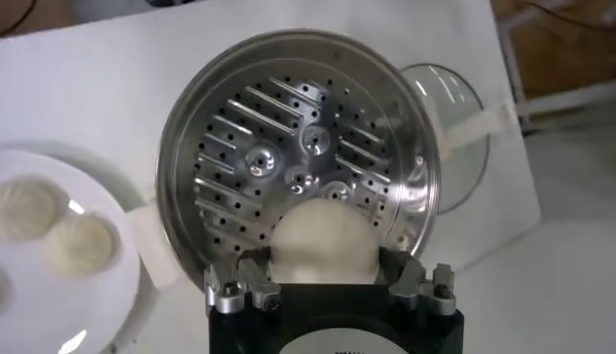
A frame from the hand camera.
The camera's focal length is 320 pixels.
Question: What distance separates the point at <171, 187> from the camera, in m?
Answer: Somewhere near 0.321 m.

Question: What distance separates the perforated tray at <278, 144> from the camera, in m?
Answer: Somewhere near 0.379 m.

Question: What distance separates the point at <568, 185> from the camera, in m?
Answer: Somewhere near 0.845 m.

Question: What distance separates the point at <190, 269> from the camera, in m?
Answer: Somewhere near 0.294 m.

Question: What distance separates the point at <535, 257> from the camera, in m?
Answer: Somewhere near 0.602 m.

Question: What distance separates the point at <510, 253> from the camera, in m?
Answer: Somewhere near 0.646 m.

